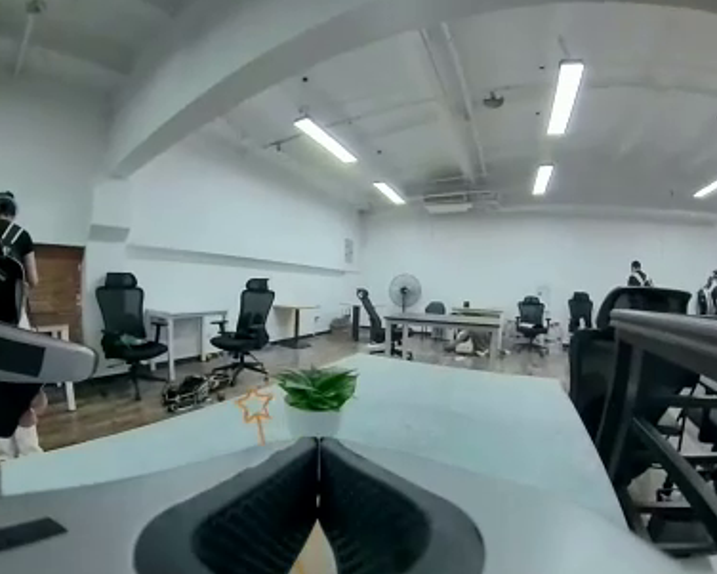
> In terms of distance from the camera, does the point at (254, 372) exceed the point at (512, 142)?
no
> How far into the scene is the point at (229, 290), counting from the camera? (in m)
3.73 metres
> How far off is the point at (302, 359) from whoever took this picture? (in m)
3.94 metres
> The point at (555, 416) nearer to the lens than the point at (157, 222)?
yes
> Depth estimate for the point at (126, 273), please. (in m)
2.35 metres
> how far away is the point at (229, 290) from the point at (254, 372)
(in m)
1.27 metres
